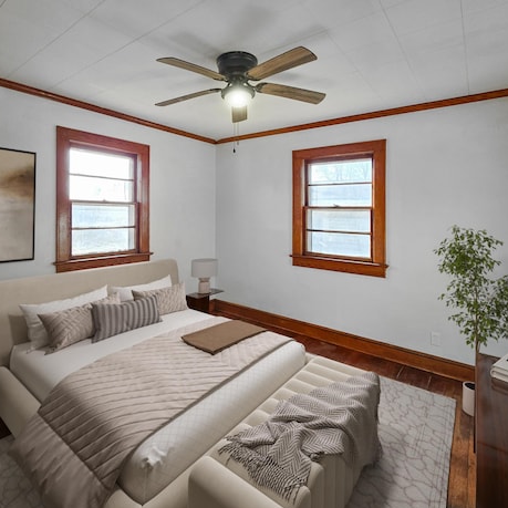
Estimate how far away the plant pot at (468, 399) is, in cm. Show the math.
Endpoints: (468, 381), (468, 415)
True size ≈ 27.8 cm
Size in the image = 415 - 381 = 34 px
Focal length ≈ 330 px
Depth = focal length * true size / size in the image = 330 * 27.8 / 34 = 269.8 cm
